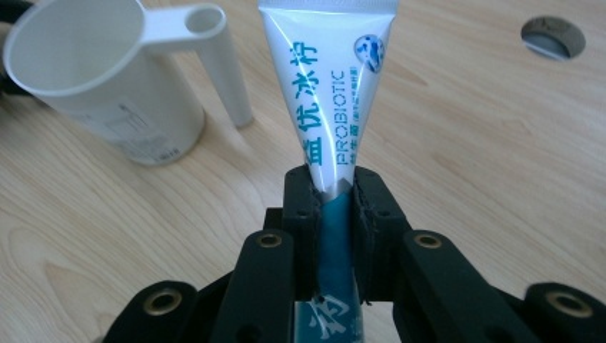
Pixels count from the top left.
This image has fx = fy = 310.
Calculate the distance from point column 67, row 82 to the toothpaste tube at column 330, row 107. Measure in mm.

That's roughly 192 mm.

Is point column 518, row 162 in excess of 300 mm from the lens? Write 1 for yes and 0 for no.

0

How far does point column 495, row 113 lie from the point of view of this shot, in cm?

Somewhere near 24 cm.

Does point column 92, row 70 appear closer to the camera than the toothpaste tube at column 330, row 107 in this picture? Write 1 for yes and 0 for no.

0

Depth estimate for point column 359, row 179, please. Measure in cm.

About 10 cm from the camera.

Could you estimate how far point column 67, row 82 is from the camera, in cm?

The camera is 19 cm from point column 67, row 82.

